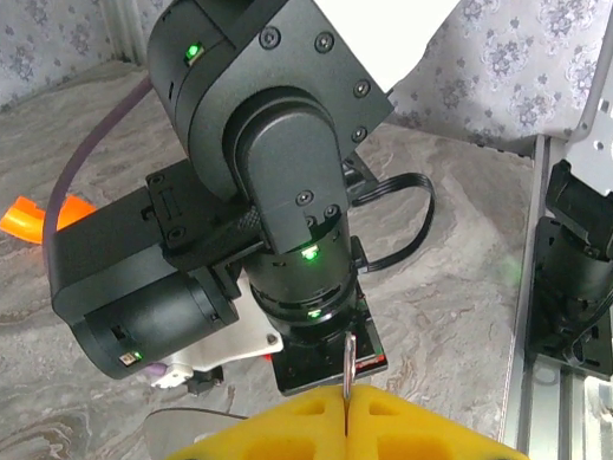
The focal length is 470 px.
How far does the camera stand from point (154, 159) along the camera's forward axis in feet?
1.942

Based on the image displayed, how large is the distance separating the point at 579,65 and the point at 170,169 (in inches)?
23.85

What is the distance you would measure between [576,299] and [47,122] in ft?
2.237

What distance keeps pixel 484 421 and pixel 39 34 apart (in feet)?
2.628

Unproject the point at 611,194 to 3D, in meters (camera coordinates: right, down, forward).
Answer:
(0.224, -0.026, 0.325)

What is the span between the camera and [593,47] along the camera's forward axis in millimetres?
576

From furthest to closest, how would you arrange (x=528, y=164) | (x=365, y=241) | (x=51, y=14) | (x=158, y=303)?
(x=51, y=14) → (x=528, y=164) → (x=365, y=241) → (x=158, y=303)

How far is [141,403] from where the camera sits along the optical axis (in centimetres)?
34.6

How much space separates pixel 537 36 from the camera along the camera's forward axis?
0.596 meters

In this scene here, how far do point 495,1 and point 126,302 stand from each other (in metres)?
0.612

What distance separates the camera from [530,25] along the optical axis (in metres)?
0.593

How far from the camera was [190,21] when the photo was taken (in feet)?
0.523

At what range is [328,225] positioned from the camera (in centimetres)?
19.3

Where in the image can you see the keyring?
[346, 361]

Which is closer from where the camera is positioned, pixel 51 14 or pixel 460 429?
pixel 460 429

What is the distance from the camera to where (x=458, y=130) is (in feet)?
2.368

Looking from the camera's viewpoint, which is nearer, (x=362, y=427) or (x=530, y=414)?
(x=362, y=427)

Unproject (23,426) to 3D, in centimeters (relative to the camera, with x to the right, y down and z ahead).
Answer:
(-19.9, 13.8, 33.3)
